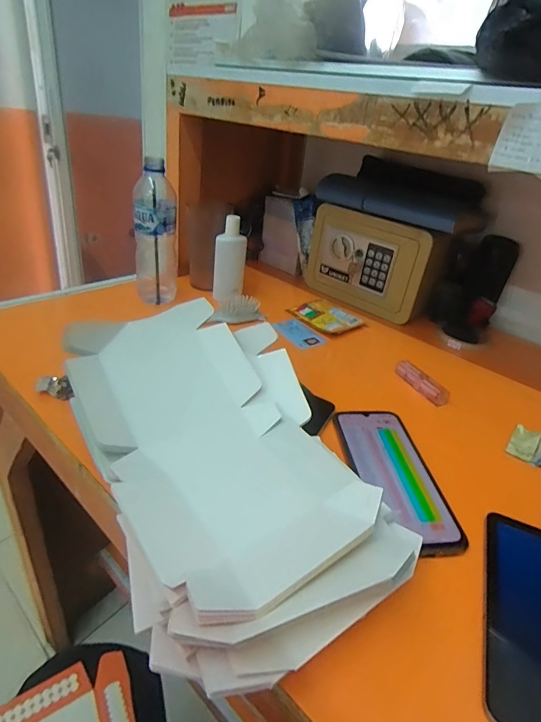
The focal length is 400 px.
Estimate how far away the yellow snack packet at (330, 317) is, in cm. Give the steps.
Endpoints: (288, 310), (363, 323)
True size: about 13.2 cm
Apparent size = sqrt((363 - 288)^2 + (323 - 310)^2) = 76 px
Depth = focal length * true size / apparent size = 400 * 13.2 / 76 = 69.5 cm
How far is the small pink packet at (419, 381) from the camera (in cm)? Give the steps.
Endpoints: (397, 364), (447, 403)
True size: about 8.7 cm
Apparent size = sqrt((447 - 397)^2 + (403 - 364)^2) = 63 px
Depth = focal length * true size / apparent size = 400 * 8.7 / 63 = 55.2 cm
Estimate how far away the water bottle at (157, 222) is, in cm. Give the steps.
Endpoints: (152, 156), (155, 304)
True size: about 23.9 cm
Apparent size = sqrt((155 - 152)^2 + (304 - 156)^2) = 148 px
Depth = focal length * true size / apparent size = 400 * 23.9 / 148 = 64.6 cm
